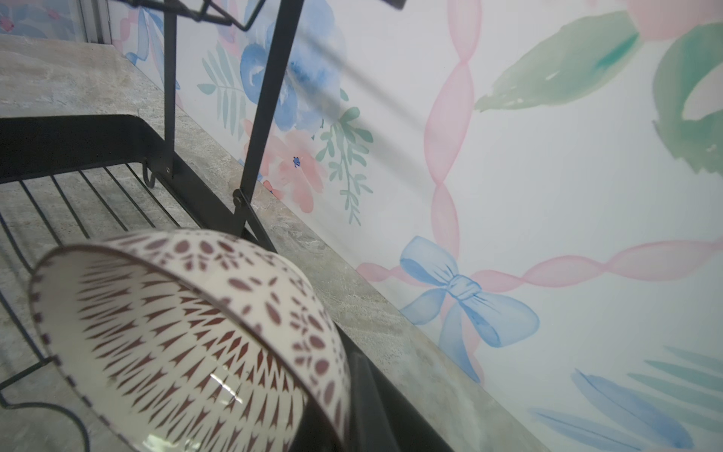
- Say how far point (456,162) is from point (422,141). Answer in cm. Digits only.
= 3.7
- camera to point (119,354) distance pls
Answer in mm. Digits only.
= 109
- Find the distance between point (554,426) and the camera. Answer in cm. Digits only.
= 26.5
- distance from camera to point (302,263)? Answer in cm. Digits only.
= 30.0
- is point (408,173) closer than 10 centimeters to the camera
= no
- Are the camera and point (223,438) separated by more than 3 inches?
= yes
